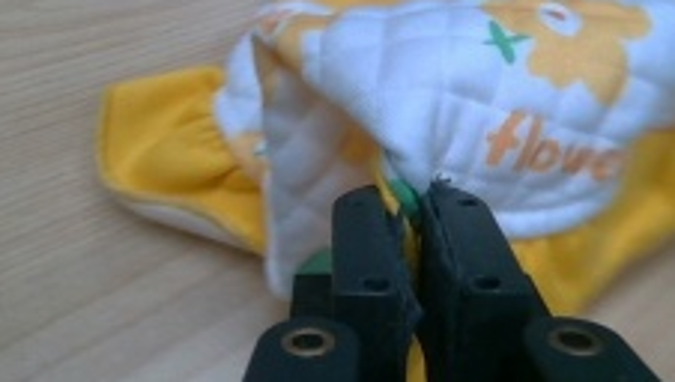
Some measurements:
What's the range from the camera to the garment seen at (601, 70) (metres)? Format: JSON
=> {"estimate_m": 0.124}
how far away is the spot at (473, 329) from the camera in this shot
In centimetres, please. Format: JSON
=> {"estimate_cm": 7.7}
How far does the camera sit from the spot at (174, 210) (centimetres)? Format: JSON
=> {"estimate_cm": 16.9}
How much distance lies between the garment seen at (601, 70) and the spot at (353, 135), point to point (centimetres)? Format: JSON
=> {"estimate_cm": 4.9}
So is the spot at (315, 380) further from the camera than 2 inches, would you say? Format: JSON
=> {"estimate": true}
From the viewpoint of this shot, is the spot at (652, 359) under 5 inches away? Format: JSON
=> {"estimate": false}
